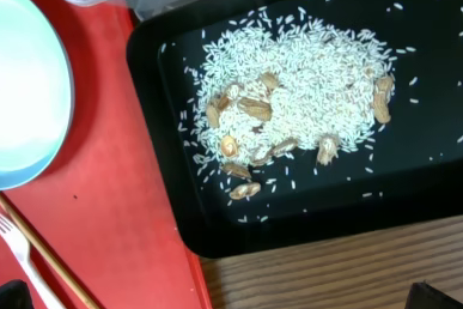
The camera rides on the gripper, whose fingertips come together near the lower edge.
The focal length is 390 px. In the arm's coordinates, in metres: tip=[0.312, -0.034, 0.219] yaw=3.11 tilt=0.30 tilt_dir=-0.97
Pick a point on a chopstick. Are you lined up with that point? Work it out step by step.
Chopstick: pixel (28, 231)
Going straight down, the gripper lands at: (269, 151)
Error right in the image ≈ -0.230 m
Error up in the image ≈ -0.089 m
Image right, in the arm's axes = (cos(yaw), sin(yaw)) = (cos(3.11), sin(3.11)) = (-1.000, 0.032)
Image up, in the arm's axes = (-sin(yaw), cos(yaw)) = (-0.032, -1.000)
Move = error right × image right + error up × image up = -0.230 × (-1.000, 0.032) + (-0.089) × (-0.032, -1.000) = (0.233, 0.082) m
Goal = tip + move = (0.312, -0.034) + (0.233, 0.082) = (0.545, 0.048) m
Distance to move = √(0.233² + 0.082²) = 0.247 m
Lined up (within 0.02 m)? 0.247 ≥ 0.02, so no
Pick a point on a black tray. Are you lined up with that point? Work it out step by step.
Black tray: pixel (440, 177)
Going straight down, the gripper lands at: (269, 151)
Error right in the image ≈ 0.130 m
Error up in the image ≈ -0.016 m
Image right, in the arm's axes = (cos(yaw), sin(yaw)) = (cos(3.11), sin(3.11)) = (-1.000, 0.032)
Image up, in the arm's axes = (-sin(yaw), cos(yaw)) = (-0.032, -1.000)
Move = error right × image right + error up × image up = 0.130 × (-1.000, 0.032) + (-0.016) × (-0.032, -1.000) = (-0.129, 0.020) m
Goal = tip + move = (0.312, -0.034) + (-0.129, 0.020) = (0.183, -0.014) m
Distance to move = √((-0.129)² + 0.020²) = 0.131 m
Lined up (within 0.02 m)? 0.131 ≥ 0.02, so no
